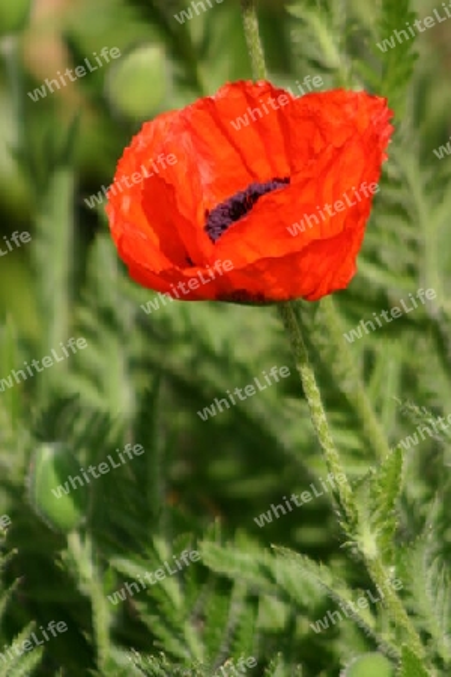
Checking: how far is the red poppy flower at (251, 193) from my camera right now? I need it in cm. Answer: 73.5 cm
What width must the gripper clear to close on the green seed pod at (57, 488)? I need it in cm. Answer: 2.3 cm
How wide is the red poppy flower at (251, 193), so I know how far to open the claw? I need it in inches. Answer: 4.0 in
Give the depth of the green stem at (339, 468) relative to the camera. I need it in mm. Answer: 686 mm
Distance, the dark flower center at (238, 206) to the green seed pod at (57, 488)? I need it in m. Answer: 0.141 m
